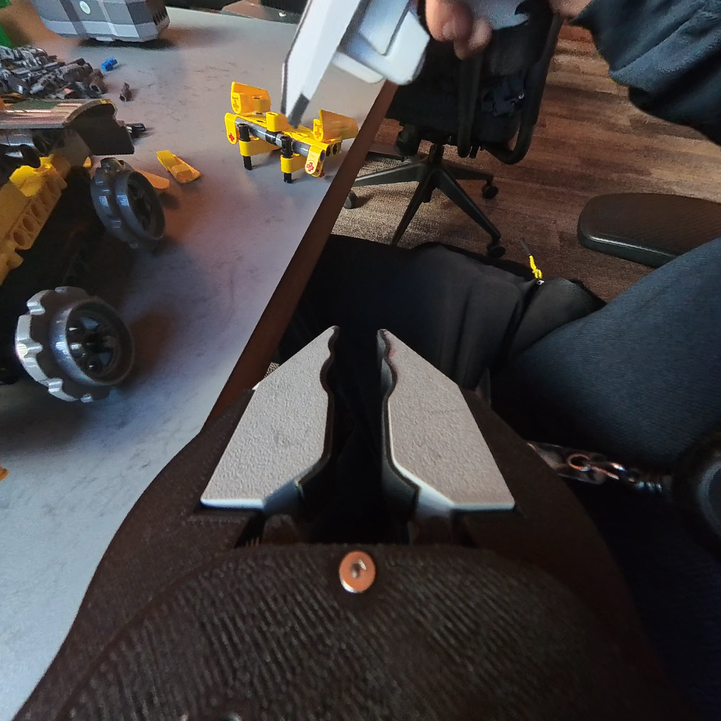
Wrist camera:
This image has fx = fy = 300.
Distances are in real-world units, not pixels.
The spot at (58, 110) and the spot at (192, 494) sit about 151 mm from each other.
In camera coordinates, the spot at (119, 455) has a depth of 108 mm.
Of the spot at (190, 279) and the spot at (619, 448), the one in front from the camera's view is the spot at (619, 448).
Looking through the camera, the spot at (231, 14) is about 378 mm away.
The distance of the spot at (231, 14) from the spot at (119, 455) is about 545 mm.
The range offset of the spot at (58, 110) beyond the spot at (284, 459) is 40 mm.
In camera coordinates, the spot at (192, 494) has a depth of 65 mm.
